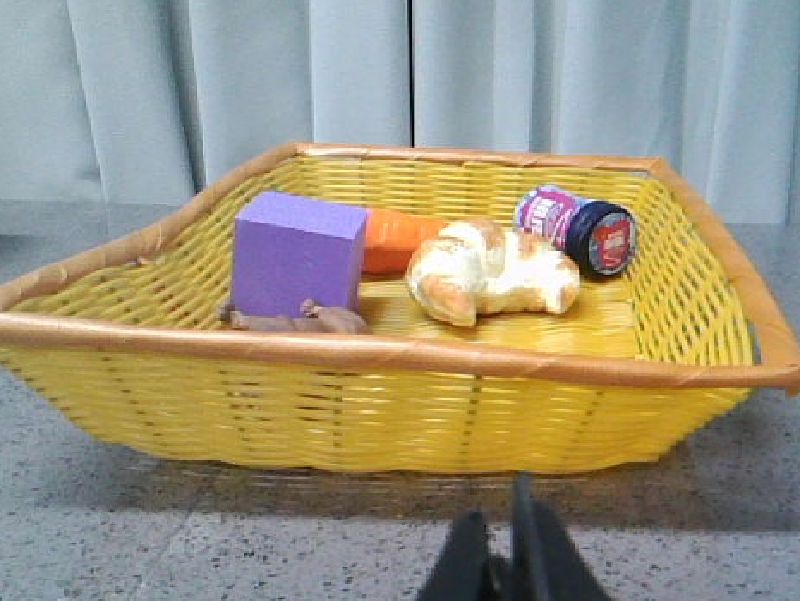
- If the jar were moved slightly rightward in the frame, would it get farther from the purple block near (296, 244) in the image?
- Yes.
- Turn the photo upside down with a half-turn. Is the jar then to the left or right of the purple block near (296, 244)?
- Left.
